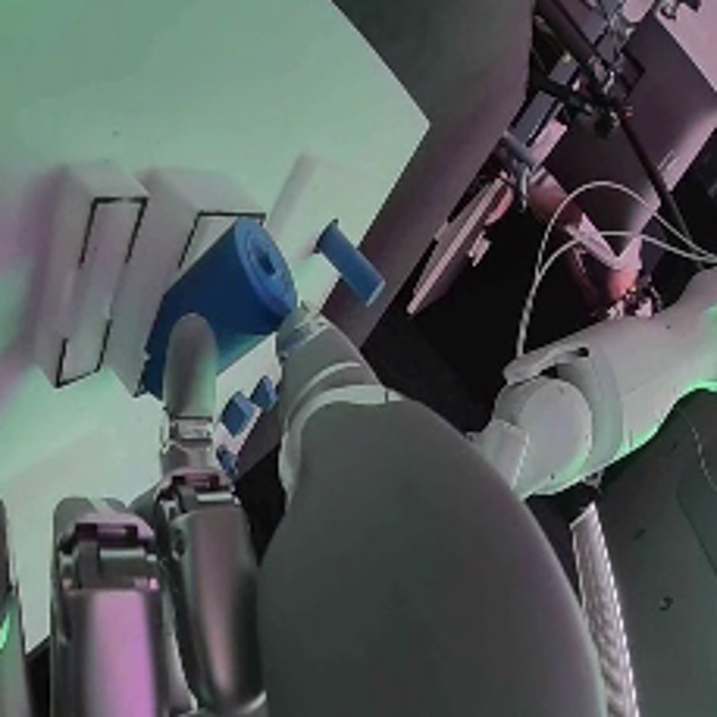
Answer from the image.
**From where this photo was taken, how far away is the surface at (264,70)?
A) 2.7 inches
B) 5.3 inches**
B

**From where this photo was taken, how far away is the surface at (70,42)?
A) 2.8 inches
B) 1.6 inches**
A

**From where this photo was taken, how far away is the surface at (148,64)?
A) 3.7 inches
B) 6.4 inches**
A

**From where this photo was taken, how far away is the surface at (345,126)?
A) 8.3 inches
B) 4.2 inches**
A

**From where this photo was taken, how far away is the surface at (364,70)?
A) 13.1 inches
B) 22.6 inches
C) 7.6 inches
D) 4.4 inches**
C

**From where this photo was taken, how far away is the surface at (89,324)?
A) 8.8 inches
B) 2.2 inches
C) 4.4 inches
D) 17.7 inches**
C

